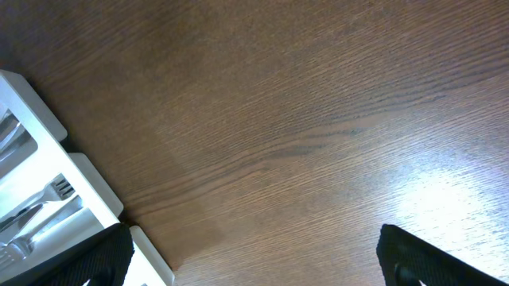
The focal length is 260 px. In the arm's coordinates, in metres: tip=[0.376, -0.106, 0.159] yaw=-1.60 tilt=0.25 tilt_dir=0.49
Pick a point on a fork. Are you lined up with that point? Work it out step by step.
Fork: pixel (18, 249)
Going straight down, the gripper lands at: (274, 141)
Gap right in the image ≈ -0.327 m
Gap up in the image ≈ -0.155 m
Image right, in the arm's axes = (cos(yaw), sin(yaw)) = (cos(-1.60), sin(-1.60)) = (-0.029, -1.000)
Image up, in the arm's axes = (-sin(yaw), cos(yaw)) = (1.000, -0.029)
Move = gap right × image right + gap up × image up = -0.327 × (-0.029, -1.000) + (-0.155) × (1.000, -0.029) = (-0.146, 0.331) m
Goal = tip + move = (0.376, -0.106) + (-0.146, 0.331) = (0.230, 0.225) m
Distance to move = √((-0.146)² + 0.331²) = 0.362 m
Lined up (within 0.02 m)? 0.362 ≥ 0.02, so no
